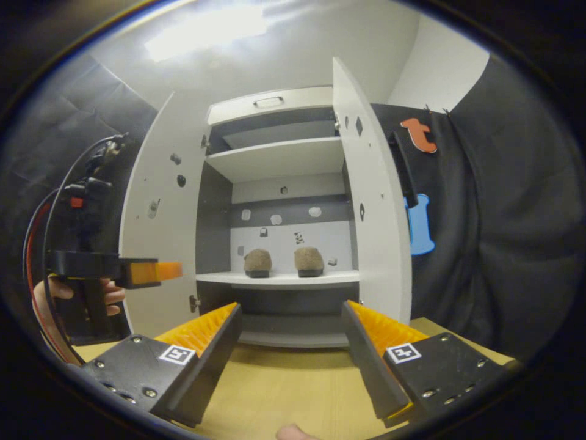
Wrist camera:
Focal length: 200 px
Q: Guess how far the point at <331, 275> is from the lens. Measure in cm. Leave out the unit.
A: 50.2
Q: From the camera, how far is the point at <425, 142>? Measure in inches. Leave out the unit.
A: 31.9
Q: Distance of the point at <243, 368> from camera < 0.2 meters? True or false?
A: false
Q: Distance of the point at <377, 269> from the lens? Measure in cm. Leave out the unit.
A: 28.7
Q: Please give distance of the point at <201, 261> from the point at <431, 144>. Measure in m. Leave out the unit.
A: 1.254
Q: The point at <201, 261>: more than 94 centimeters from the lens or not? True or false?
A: false
